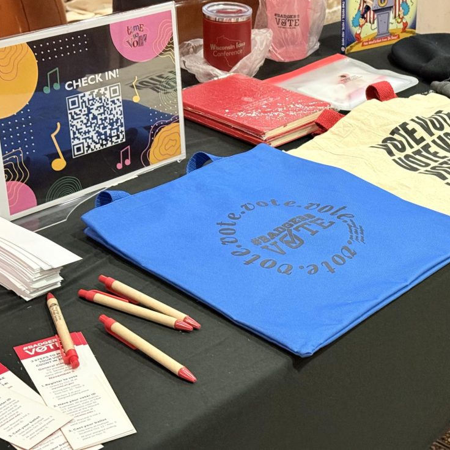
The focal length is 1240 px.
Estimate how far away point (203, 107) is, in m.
1.71
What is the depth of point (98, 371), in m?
1.25
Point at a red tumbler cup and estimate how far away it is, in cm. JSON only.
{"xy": [227, 33], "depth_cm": 182.2}
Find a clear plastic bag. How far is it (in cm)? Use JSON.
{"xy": [340, 80], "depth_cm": 185.3}
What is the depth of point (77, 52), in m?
1.47
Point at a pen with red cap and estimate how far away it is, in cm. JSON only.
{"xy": [133, 308], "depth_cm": 132.2}
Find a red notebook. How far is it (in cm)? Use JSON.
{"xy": [251, 107], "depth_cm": 171.0}
